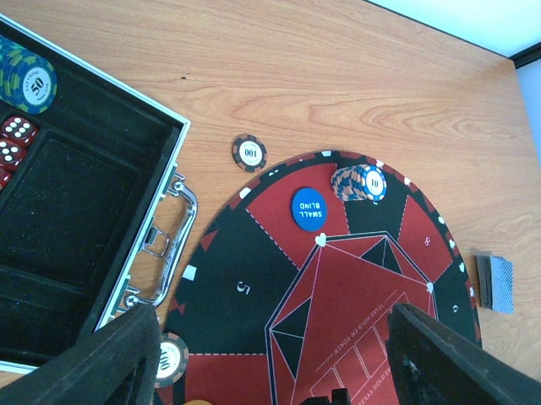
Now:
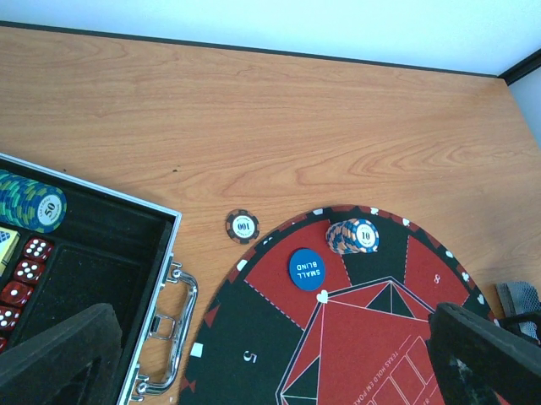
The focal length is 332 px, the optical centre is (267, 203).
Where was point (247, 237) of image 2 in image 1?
[253, 165]
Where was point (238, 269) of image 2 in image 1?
[241, 197]
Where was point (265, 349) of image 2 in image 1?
[259, 283]
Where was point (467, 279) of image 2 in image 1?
[452, 247]
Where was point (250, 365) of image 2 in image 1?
[243, 296]
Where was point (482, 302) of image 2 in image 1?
[462, 270]
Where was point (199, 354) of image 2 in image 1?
[191, 278]
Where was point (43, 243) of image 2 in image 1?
[27, 124]
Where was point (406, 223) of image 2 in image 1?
[407, 182]
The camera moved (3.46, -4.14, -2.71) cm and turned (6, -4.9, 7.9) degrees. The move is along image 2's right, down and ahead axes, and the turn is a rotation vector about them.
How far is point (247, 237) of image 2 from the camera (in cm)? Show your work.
In image 1: (253, 165)
Lens distortion: small
With the camera's turn undone = (253, 165) rotated by (-6, 4.9, -7.9) degrees = (279, 200)
Shift in y = 200 − 237 = -37 px
Pixels from centre = 200 − 203 = -3 px
Depth = (focal length × move down − pixels from centre × move ahead) ÷ shift = (332 × (-4.14) − (-3) × (-2.71)) ÷ (-37) = (-1374.48 − 8.13) ÷ (-37) = -1382.61 ÷ (-37) = 37.4 cm
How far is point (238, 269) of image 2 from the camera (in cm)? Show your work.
In image 1: (241, 197)
Lens distortion: small
With the camera's turn undone = (241, 197) rotated by (-6, 4.9, -7.9) degrees = (271, 233)
Shift in y = 233 − 269 = -36 px
Pixels from centre = 233 − 203 = 30 px
Depth = (focal length × move down − pixels from centre × move ahead) ÷ shift = (332 × (-4.14) − 30 × (-2.71)) ÷ (-36) = (-1374.48 − (-81.3)) ÷ (-36) = -1293.18 ÷ (-36) = 35.9 cm
